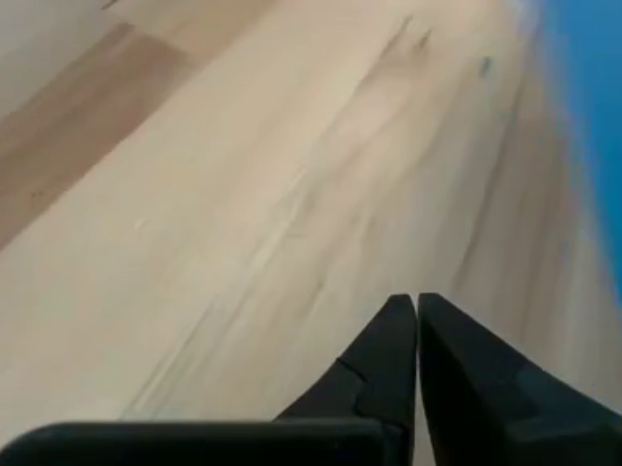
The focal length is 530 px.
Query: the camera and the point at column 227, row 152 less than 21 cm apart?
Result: yes
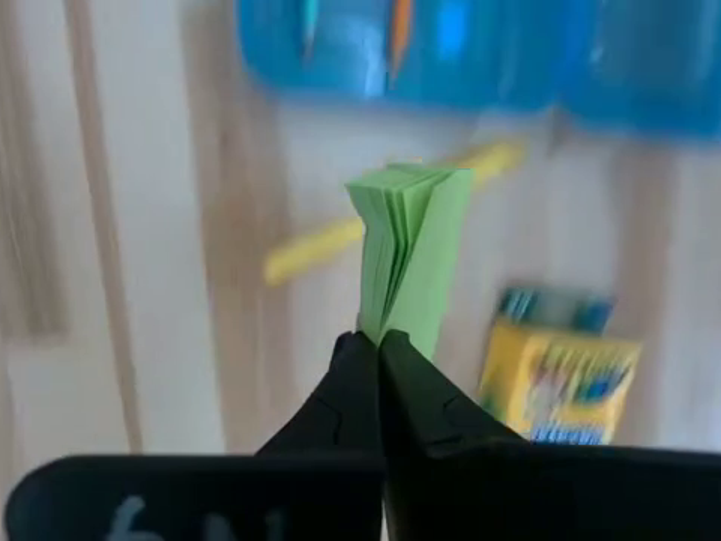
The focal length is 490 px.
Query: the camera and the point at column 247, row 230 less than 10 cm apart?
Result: no
